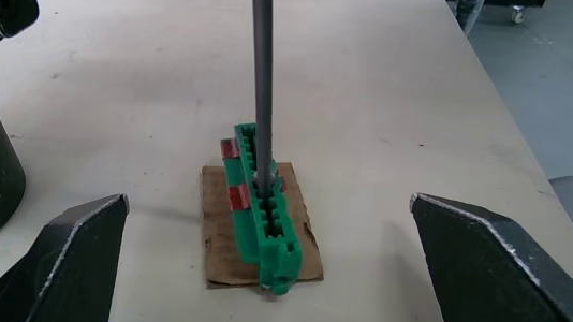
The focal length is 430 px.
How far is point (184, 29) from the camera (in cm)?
18.6
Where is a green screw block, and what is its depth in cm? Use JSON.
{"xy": [267, 242], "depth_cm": 8.8}
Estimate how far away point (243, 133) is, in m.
0.115
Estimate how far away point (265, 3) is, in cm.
7.6
